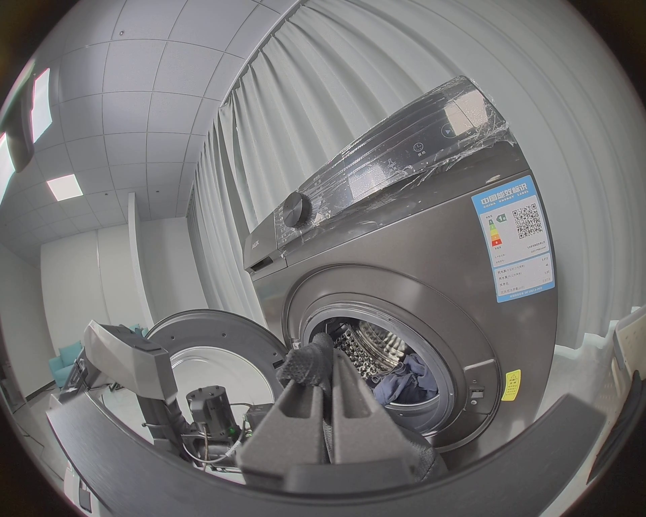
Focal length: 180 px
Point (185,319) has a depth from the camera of 31.8 cm.
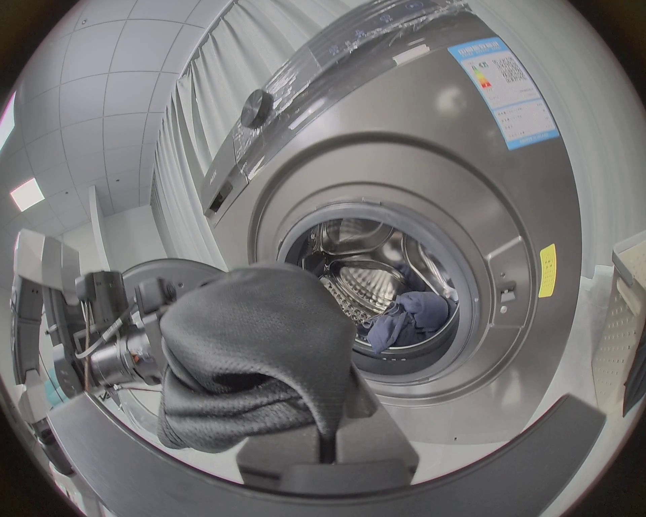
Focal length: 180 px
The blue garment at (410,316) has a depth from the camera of 36.1 cm.
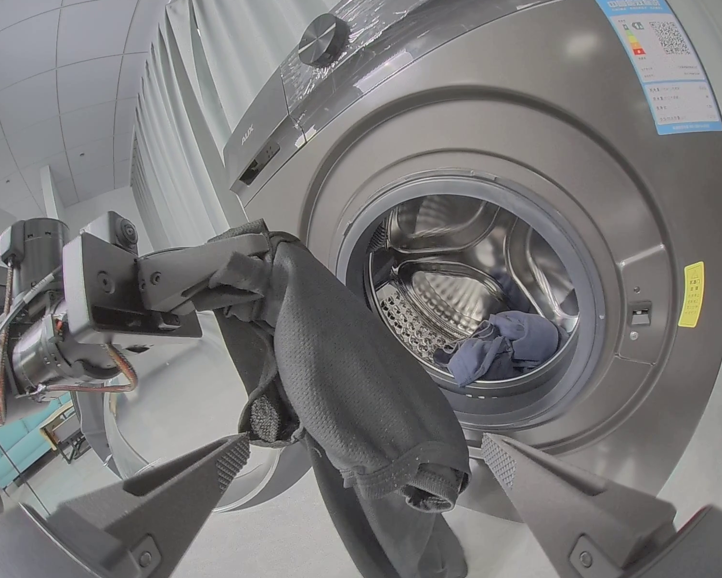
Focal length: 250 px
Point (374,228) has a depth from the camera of 29.2 cm.
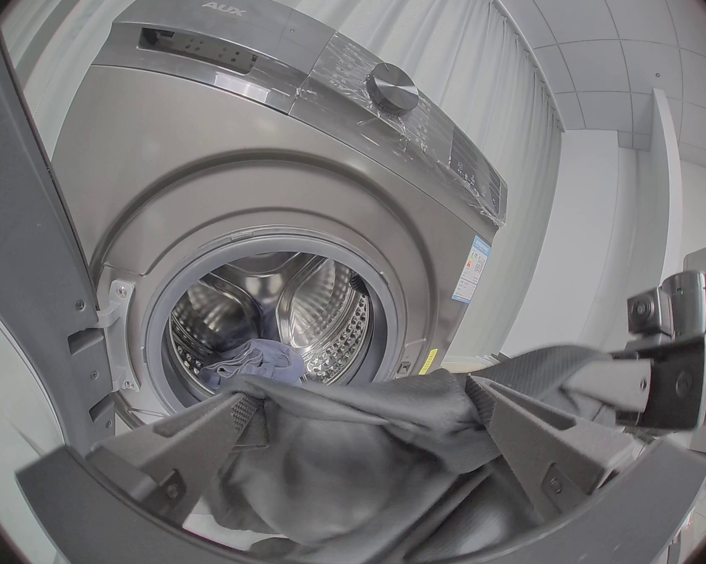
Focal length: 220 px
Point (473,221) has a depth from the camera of 29.5 cm.
